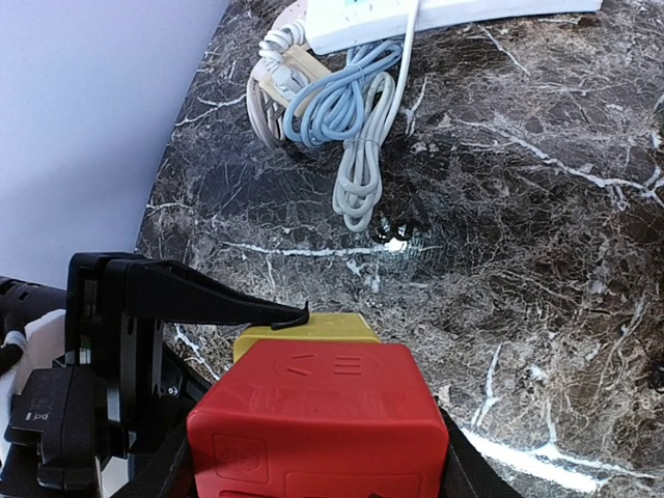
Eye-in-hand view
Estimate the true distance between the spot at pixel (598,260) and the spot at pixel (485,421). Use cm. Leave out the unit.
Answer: 22.0
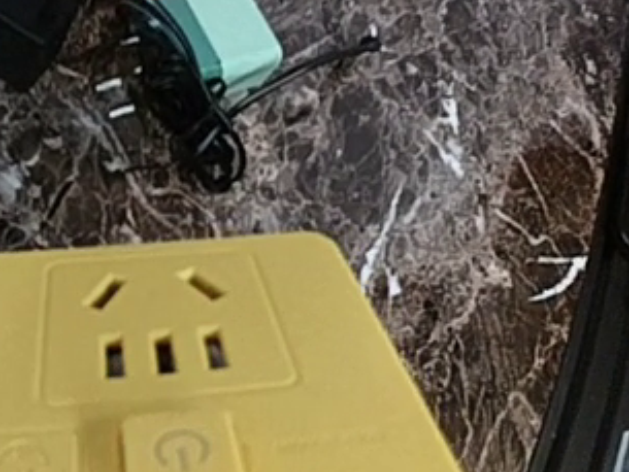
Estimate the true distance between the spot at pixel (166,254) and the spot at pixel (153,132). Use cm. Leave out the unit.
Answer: 16.3
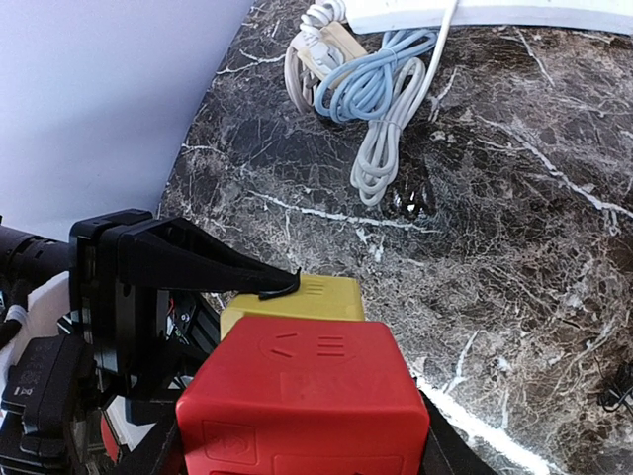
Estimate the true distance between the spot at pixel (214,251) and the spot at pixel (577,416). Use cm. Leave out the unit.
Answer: 30.4
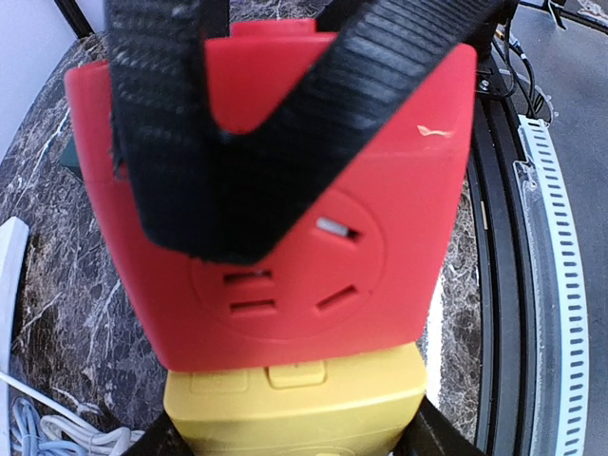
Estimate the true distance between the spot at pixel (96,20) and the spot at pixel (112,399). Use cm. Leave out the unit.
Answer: 77.3
